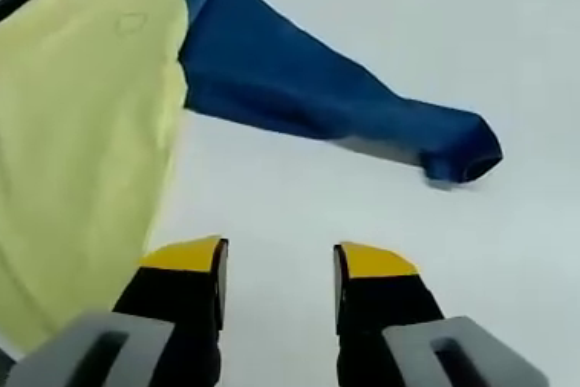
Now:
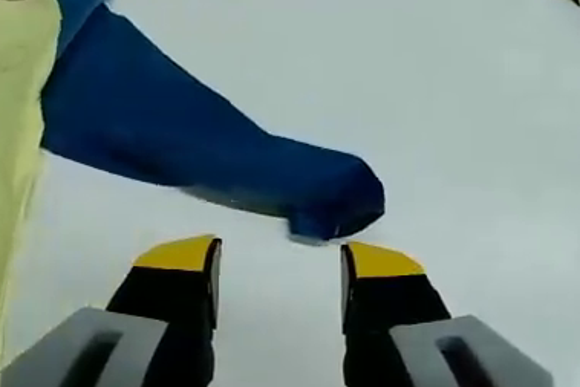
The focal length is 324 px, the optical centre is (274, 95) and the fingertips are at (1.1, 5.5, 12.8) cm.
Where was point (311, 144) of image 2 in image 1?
[437, 105]
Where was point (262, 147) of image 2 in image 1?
[398, 107]
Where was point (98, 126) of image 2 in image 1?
[247, 85]
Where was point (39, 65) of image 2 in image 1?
[172, 29]
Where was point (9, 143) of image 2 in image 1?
[148, 102]
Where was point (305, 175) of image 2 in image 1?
[436, 129]
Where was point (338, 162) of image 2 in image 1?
[461, 119]
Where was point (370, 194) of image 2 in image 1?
[489, 144]
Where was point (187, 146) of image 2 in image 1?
[336, 103]
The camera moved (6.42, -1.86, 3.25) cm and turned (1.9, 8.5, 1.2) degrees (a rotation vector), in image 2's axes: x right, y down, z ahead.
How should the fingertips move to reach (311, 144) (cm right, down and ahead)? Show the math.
In image 1: (437, 105)
Lens distortion: too large to triangulate
Depth by eye ≈ 20.2 cm
Right of the camera = (x - centre x) · depth / focal length = (311 - 274) · 20.2 / 324 = 2.3 cm
Down from the camera = (y - centre y) · depth / focal length = (144 - 95) · 20.2 / 324 = 3.1 cm
From the fingertips = (right, down, depth) - fingertips = (2.3, 3.1, 20.2) - (1.1, 5.5, 12.8) = (1.2, -2.4, 7.4) cm
Between the fingers? no
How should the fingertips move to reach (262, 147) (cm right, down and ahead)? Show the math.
In image 1: (398, 107)
Lens distortion: too large to triangulate
Depth by eye ≈ 20.0 cm
Right of the camera = (x - centre x) · depth / focal length = (262 - 274) · 20.0 / 324 = -0.7 cm
Down from the camera = (y - centre y) · depth / focal length = (147 - 95) · 20.0 / 324 = 3.2 cm
From the fingertips = (right, down, depth) - fingertips = (-0.7, 3.2, 20.0) - (1.1, 5.5, 12.8) = (-1.8, -2.3, 7.2) cm
Between the fingers? no
